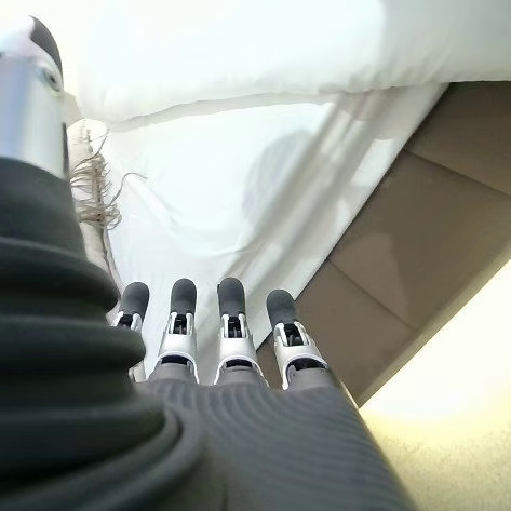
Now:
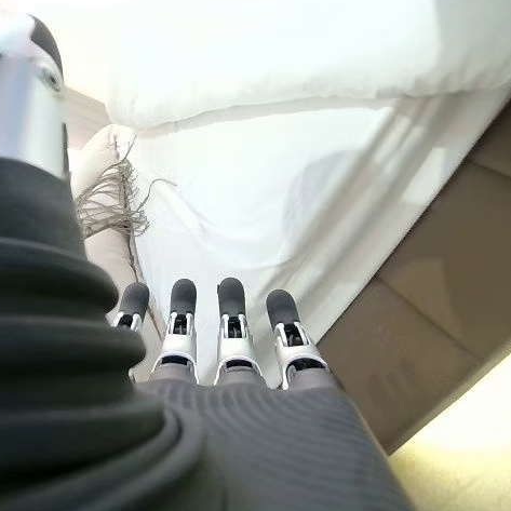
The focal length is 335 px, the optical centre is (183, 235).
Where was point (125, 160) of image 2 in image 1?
[98, 154]
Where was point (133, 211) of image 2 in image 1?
[106, 204]
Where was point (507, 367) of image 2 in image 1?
[440, 338]
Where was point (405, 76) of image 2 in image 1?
[343, 73]
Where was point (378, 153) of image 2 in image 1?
[324, 145]
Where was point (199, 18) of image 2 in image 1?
[162, 14]
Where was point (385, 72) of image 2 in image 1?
[326, 70]
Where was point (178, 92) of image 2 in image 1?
[146, 86]
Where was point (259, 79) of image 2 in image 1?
[219, 75]
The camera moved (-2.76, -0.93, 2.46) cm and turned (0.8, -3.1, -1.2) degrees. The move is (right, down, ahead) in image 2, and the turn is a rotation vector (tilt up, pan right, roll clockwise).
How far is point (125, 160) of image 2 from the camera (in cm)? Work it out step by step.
In image 1: (98, 154)
Lens distortion: small
Without the rotation = (98, 154) rotated by (-0.8, 3.1, 1.2) degrees = (119, 158)
Parallax in x = 119 − 125 = -6 px, too small to triangulate
Depth ≈ 142.2 cm
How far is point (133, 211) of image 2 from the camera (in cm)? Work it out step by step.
In image 1: (106, 204)
Lens distortion: small
Without the rotation = (106, 204) rotated by (-0.8, 3.1, 1.2) degrees = (126, 208)
Parallax in x = 126 − 133 = -7 px, too small to triangulate
Depth ≈ 113.6 cm
